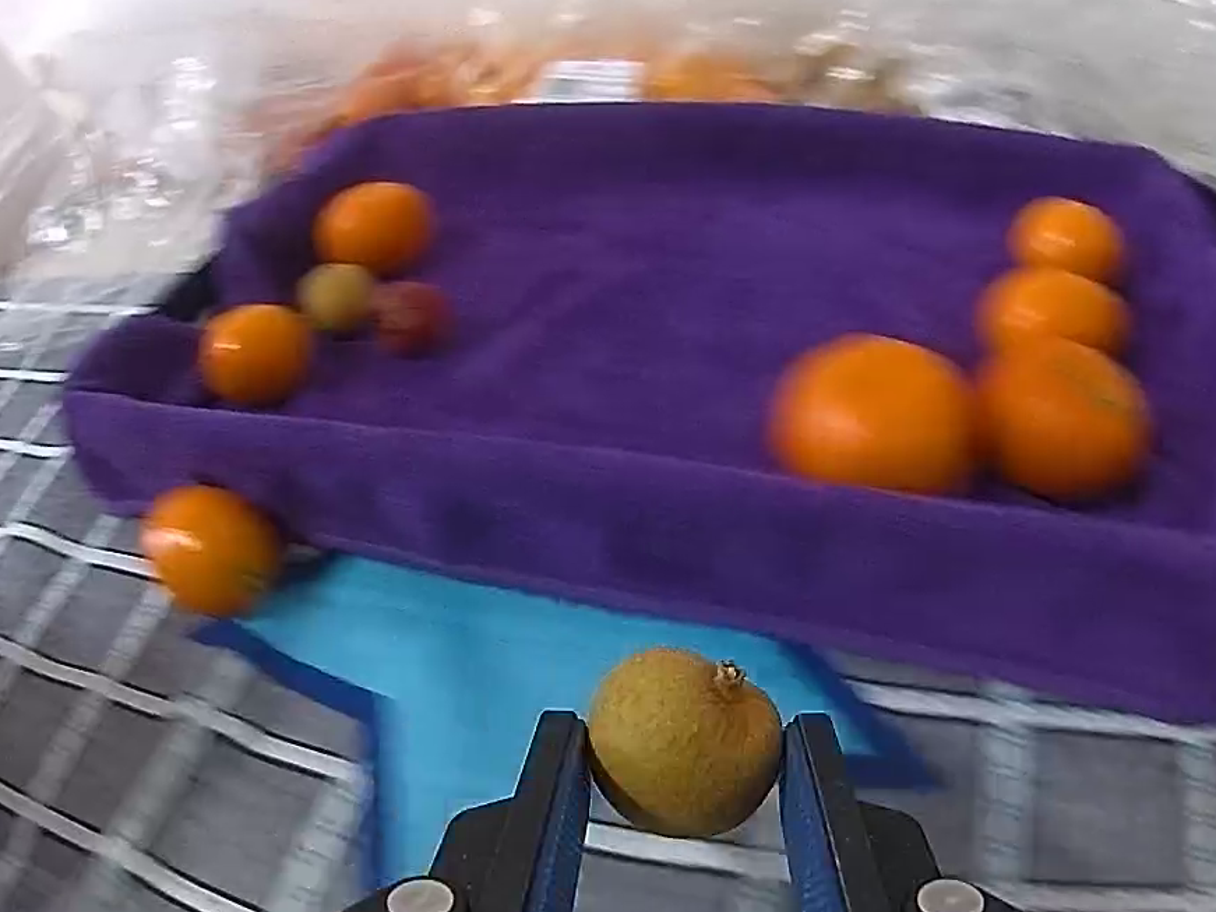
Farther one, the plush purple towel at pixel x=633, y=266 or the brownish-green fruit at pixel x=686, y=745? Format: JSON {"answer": "plush purple towel"}
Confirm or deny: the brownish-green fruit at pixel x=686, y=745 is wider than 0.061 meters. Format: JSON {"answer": false}
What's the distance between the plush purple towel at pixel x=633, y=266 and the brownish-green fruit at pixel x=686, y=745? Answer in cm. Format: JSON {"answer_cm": 21.0}
